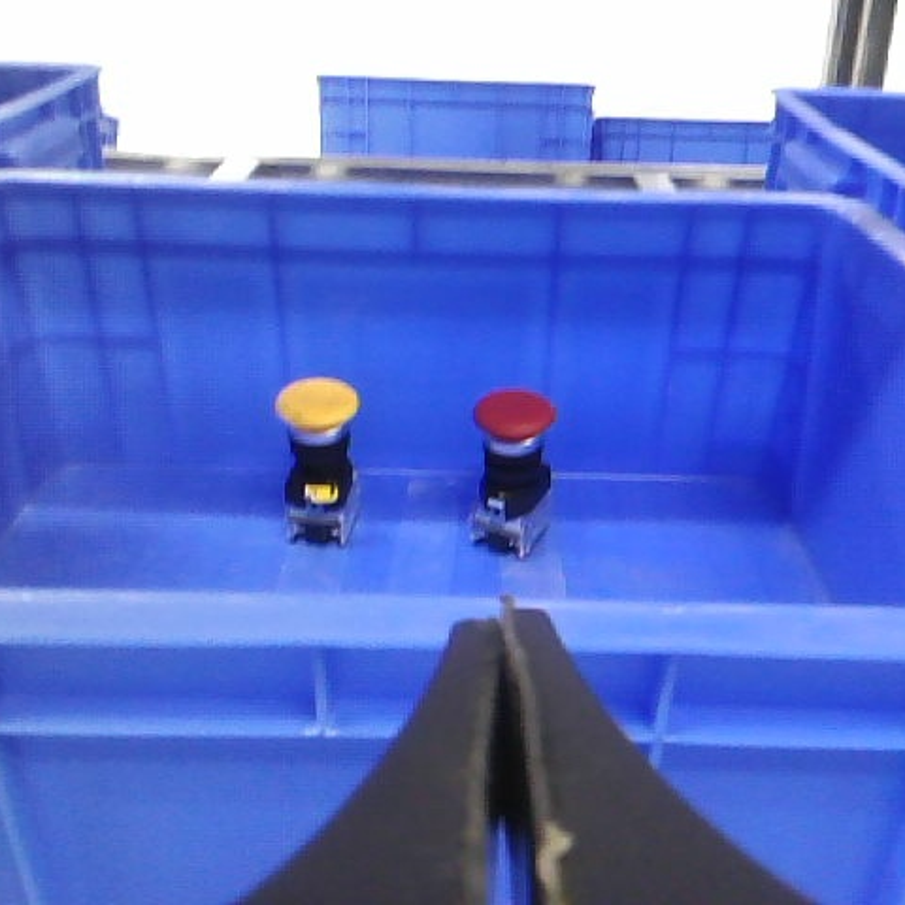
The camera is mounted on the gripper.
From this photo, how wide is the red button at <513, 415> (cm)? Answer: 3.7
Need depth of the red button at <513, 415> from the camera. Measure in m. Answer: 0.433
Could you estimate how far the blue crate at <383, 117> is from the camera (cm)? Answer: 144.4
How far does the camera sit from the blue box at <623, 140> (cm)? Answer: 155.1
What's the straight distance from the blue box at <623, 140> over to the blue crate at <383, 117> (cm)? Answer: 40.1
